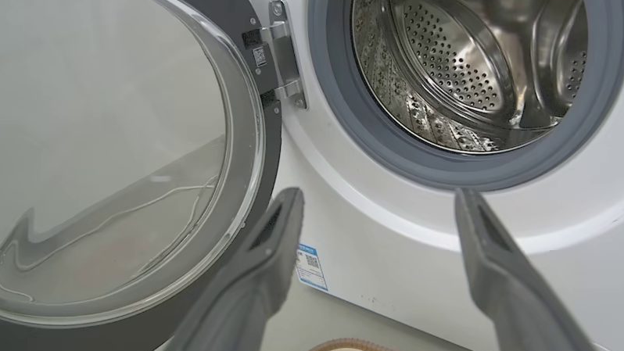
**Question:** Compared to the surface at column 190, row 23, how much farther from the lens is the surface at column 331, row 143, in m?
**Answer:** About 0.12 m.

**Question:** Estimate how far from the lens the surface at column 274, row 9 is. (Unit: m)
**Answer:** About 0.50 m.

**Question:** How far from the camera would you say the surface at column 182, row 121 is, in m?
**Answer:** About 0.46 m.

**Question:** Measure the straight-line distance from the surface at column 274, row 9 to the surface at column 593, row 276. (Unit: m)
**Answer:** About 0.49 m.

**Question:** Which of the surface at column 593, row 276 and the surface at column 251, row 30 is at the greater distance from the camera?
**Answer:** The surface at column 251, row 30.

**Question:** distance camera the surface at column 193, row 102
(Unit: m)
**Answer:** About 0.46 m.

